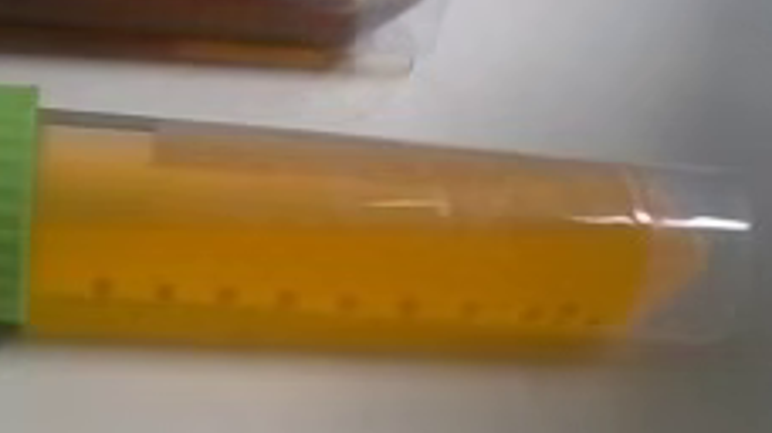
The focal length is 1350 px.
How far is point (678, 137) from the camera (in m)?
0.255
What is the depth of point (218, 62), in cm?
26.0
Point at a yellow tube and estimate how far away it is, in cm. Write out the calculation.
Position in the image: (93, 224)
Edges: (329, 345), (355, 140)
Size in pixels = √((355 - 329)² + (345 - 140)²) = 207 px
Physical size ≈ 3.1 cm
Distance = focal length × physical size / size in pixels = 1350 × 3.1 / 207 = 20.2 cm
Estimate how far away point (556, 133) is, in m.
0.253
